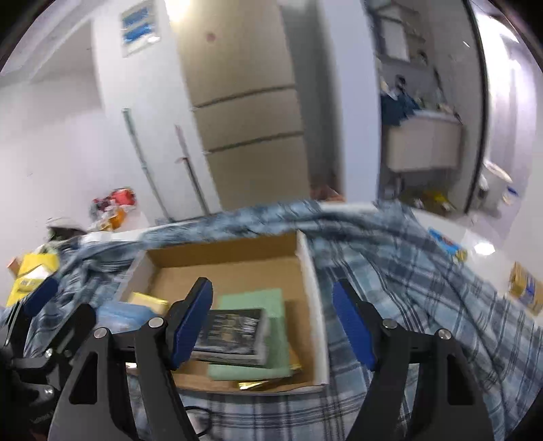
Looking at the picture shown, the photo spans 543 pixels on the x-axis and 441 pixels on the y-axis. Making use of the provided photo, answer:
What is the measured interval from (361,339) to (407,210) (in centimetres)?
30.2

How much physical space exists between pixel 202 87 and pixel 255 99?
0.271m

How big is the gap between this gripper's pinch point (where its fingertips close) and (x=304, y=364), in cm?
10.3

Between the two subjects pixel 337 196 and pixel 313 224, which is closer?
pixel 313 224

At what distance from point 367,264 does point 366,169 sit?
113.3 centimetres

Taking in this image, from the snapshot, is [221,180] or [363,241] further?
[221,180]

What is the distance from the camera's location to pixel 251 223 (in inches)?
14.09

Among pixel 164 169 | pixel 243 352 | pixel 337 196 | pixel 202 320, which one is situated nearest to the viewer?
pixel 202 320

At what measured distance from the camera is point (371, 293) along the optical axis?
0.695 ft

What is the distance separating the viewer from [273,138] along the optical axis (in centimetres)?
99.2

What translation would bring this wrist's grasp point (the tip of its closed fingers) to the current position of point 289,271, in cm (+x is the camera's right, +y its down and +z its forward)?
(2.3, 2.1, 13.3)

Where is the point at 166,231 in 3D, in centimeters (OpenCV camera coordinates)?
(-20.5, 1.0, 37.4)

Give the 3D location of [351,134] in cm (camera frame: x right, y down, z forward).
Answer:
(46.2, -52.9, 104.9)

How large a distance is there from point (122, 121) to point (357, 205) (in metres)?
1.833

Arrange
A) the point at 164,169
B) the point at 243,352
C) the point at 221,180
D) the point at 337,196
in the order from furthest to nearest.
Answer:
the point at 164,169
the point at 337,196
the point at 221,180
the point at 243,352

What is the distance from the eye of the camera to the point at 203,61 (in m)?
0.724

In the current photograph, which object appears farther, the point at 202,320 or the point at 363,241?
the point at 363,241

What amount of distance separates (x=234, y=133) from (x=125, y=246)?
82.7cm

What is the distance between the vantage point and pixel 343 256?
10.54 inches

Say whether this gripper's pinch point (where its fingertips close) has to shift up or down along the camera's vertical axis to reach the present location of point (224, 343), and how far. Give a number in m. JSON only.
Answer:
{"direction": "down", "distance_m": 0.056}

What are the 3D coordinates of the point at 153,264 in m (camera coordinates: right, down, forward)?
(-0.188, 0.061, 0.293)

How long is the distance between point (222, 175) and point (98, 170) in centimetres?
256.4

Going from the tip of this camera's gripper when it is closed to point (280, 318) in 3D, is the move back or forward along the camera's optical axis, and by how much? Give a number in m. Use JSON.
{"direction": "forward", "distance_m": 0.053}

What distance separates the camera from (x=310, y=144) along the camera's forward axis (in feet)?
4.866

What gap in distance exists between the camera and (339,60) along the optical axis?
79.3 cm

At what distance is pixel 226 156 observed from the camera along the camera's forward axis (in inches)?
40.61

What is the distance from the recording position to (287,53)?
733mm
